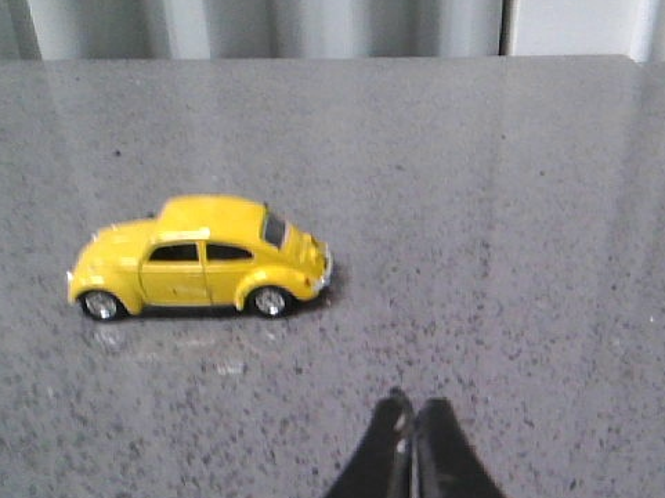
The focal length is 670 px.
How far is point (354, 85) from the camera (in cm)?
55.7
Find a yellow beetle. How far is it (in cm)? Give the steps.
Location: (213, 248)
Endpoints: (78, 259), (330, 253)
Apparent span = sqrt((330 - 78)**2 + (259 - 253)**2) = 252 px
Actual span ~ 10.6 cm
Depth = focal length * actual span / apparent span = 670 * 10.6 / 252 = 28.2 cm
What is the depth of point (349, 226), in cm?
36.2
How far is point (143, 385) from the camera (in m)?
0.26
